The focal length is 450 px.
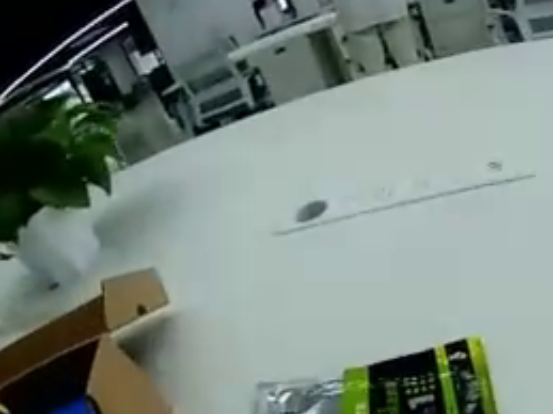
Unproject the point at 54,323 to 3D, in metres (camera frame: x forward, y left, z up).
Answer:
(0.455, 0.254, -0.121)

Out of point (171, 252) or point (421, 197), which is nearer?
point (421, 197)

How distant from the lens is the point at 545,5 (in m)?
2.20

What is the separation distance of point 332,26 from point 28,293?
3.02m

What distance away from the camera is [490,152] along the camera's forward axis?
1.548ft

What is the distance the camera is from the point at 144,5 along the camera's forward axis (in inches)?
202.42

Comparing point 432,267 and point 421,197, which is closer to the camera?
point 432,267

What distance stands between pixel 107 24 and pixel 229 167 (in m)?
5.72

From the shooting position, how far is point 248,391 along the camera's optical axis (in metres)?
0.31

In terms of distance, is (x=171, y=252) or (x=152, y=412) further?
(x=171, y=252)

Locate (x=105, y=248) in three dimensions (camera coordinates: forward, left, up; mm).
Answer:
(741, 296, -64)

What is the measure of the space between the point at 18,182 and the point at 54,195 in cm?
7.4

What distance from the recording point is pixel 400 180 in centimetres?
49.9

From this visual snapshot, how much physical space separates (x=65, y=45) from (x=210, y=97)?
3.62 m

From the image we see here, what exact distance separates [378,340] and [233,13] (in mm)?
5577

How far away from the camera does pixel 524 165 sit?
1.376 ft

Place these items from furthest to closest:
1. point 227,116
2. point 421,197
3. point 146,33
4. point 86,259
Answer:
point 146,33, point 227,116, point 86,259, point 421,197

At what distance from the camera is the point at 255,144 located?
875 mm

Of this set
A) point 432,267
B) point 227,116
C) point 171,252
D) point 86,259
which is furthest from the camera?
point 227,116

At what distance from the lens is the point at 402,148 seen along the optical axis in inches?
22.57

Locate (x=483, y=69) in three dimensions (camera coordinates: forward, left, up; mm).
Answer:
(763, -379, 274)

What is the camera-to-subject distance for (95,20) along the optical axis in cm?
542.2

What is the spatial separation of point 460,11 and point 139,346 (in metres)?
2.99
